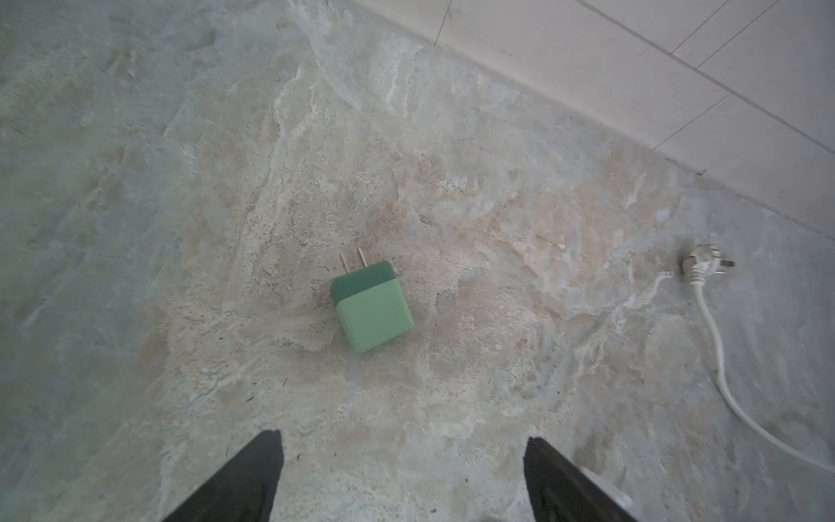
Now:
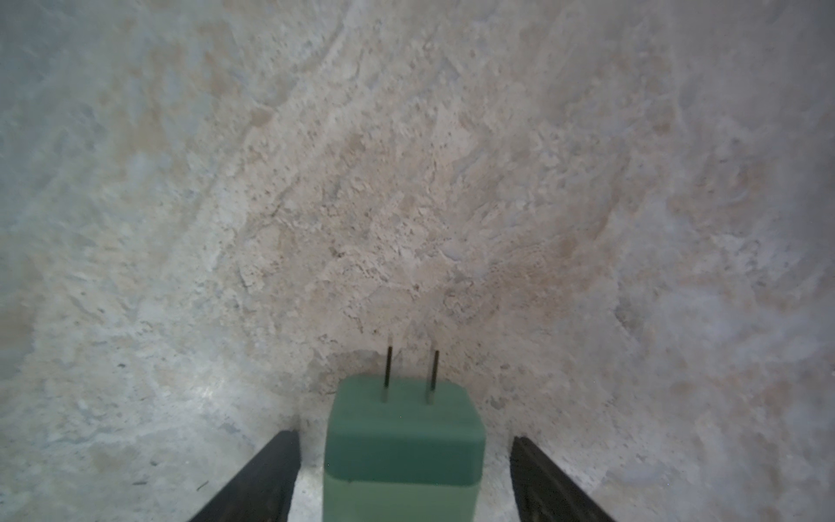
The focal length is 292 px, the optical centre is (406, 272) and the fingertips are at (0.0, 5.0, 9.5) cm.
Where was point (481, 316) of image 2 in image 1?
[373, 243]
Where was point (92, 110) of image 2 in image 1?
[174, 232]
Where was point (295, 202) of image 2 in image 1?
[277, 233]
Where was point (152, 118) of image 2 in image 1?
[203, 225]
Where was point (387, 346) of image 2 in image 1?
[343, 271]
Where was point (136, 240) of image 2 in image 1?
[211, 276]
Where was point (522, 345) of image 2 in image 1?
[395, 247]
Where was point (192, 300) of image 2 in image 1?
[246, 291]
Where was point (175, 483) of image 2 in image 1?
[270, 388]
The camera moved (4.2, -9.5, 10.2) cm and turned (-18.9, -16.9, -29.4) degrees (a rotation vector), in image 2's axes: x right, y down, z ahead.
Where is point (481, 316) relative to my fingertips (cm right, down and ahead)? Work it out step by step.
Same point in image 1: (373, 243)
Lens distortion: small
Corrected for the turn = (373, 243) rotated by (18.9, 16.9, 29.4) degrees = (505, 150)
Disparity in y = 150 - 316 = -166 px
Pixels from centre = 150 - 272 = -122 px
Depth = (focal length × move down - pixels from centre × move ahead) / disparity = (292 × (-9.5) - (-122) × 10.2) / (-166) = (-2774 - (-1244.4)) / (-166) = -1529.6 / (-166) = 9.2 cm
Right of the camera = (x - centre x) × depth / focal length = (481 - 406) × 9.2 / 292 = 2.4 cm
Down from the camera = (y - centre y) × depth / focal length = (316 - 272) × 9.2 / 292 = 1.4 cm
From the fingertips = (right, down, depth) - fingertips = (2.4, 1.4, 9.2) - (0.0, 5.0, 9.5) = (2.4, -3.6, -0.3) cm
Between the fingers? no
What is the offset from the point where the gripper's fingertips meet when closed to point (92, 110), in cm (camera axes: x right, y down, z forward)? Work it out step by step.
Same point in image 1: (174, 232)
Lens distortion: small
Corrected for the turn = (174, 232) rotated by (18.9, 16.9, 29.4) degrees = (334, 52)
Disparity in x = 334 - 92 = 242 px
Pixels from centre = 334 - 406 = -72 px
Depth = (focal length × move right - pixels from centre × move ahead) / disparity = (292 × 4.2 - (-72) × 10.2) / 242 = (1226.4 - (-734.4)) / 242 = 1960.8 / 242 = 8.1 cm
Right of the camera ≈ -8.7 cm
Down from the camera ≈ -4.3 cm
From the fingertips = (right, down, depth) - fingertips = (-8.7, -4.3, 8.1) - (0.0, 5.0, 9.5) = (-8.7, -9.3, -1.4) cm
Between the fingers? no
